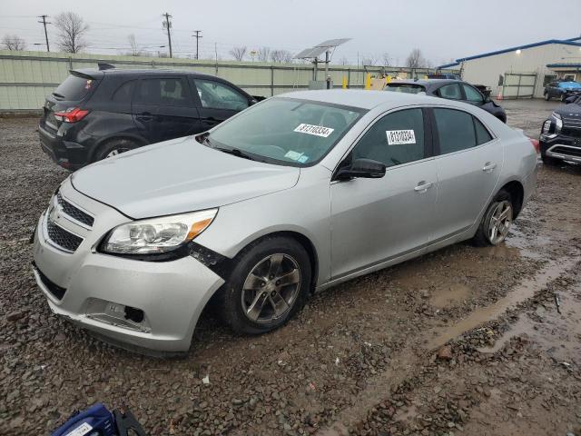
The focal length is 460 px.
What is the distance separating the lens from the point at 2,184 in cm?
653

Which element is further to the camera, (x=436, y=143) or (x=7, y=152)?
(x=7, y=152)

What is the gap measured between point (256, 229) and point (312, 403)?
1025mm

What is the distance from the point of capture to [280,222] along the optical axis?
2.87 meters

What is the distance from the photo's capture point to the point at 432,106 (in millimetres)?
4020

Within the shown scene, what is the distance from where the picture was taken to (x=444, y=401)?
2.58m

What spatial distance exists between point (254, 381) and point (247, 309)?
0.45 m

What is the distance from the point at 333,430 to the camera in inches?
92.8

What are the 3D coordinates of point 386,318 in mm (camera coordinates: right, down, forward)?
(705, 738, 3410)

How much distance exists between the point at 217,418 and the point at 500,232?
3.68 m

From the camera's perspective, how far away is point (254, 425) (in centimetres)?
237

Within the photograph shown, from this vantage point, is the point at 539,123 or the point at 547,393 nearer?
the point at 547,393

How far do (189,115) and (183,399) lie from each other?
193 inches

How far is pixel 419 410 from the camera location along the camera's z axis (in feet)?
8.25

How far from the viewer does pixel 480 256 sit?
466cm

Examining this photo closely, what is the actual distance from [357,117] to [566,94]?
33.8 meters

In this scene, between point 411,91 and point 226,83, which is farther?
point 411,91

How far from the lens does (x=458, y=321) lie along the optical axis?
3443 millimetres

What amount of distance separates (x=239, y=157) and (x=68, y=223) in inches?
49.7

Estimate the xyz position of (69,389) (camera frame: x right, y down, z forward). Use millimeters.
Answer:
(-1215, 941, 2549)

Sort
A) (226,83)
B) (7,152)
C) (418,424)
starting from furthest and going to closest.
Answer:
1. (7,152)
2. (226,83)
3. (418,424)

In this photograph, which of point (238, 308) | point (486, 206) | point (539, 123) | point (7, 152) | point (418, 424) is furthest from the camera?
point (539, 123)

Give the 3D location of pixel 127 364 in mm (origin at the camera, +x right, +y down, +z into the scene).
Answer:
(-972, 875, 2766)
